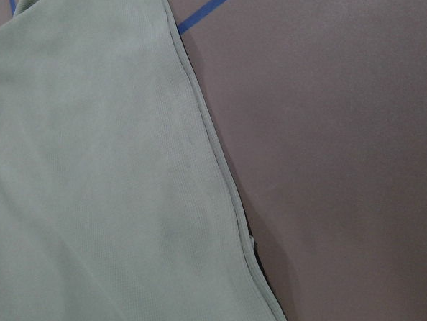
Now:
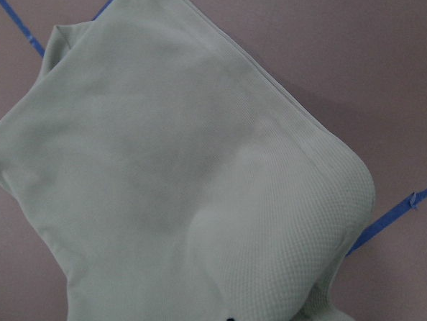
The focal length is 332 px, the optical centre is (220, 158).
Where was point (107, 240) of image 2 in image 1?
out of view
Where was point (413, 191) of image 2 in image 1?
out of view
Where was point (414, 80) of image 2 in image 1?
out of view
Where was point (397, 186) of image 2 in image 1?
out of view
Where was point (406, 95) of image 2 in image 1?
out of view
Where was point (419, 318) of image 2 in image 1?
out of view
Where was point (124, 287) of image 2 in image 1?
out of view
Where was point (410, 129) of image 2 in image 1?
out of view
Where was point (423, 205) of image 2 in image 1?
out of view
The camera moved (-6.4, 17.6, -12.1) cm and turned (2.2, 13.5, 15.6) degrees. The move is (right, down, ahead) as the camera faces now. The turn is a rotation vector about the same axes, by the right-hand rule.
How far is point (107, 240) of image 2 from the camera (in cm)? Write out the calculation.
Match in image 1: out of view, so can't triangulate
Depth: about 37.5 cm
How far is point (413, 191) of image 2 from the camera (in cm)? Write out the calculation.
Match in image 1: out of view, so can't triangulate
Depth: about 31.4 cm
